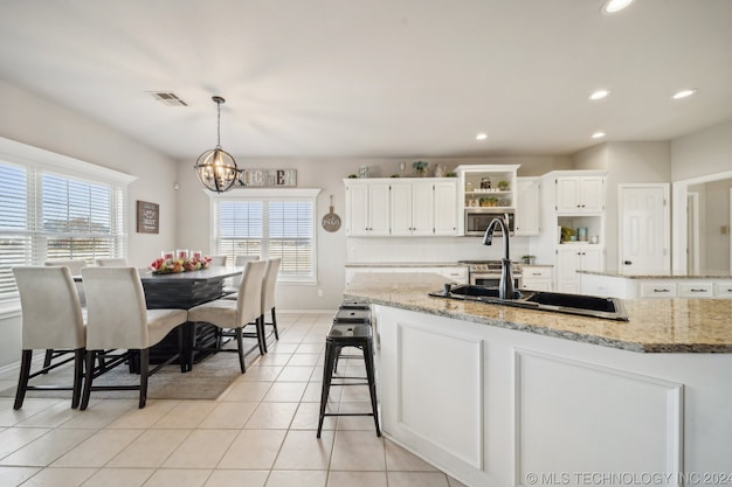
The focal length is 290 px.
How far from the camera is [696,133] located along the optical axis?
3.90 metres

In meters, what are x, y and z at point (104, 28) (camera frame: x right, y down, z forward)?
(-1.77, -1.46, 1.94)

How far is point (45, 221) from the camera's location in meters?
2.96

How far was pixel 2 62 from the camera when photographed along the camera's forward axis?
230 centimetres

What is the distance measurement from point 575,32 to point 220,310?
3591mm

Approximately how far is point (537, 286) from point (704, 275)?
170 cm

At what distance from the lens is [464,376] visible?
139cm

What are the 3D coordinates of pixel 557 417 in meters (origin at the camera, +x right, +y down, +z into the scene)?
(0.75, 0.68, 1.14)

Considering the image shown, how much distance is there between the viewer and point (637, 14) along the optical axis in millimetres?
1871

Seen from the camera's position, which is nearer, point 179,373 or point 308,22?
point 308,22

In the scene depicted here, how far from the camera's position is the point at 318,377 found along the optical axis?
2608mm

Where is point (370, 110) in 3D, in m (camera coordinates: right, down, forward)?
(0.04, -1.47, 3.19)

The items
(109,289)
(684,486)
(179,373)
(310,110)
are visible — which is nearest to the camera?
(684,486)

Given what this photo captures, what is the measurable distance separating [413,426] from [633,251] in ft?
15.1

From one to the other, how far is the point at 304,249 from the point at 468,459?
13.4 feet

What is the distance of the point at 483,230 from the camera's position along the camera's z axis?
181 inches

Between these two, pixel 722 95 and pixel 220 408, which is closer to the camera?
pixel 220 408

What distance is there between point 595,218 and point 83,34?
6068 mm

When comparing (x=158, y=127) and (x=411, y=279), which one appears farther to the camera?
(x=158, y=127)

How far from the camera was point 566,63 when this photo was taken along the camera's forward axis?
93.5 inches

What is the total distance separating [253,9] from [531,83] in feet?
7.83

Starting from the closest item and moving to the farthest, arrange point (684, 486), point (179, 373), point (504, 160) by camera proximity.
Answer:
point (684, 486) → point (179, 373) → point (504, 160)

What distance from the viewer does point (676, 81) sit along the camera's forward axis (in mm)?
2660
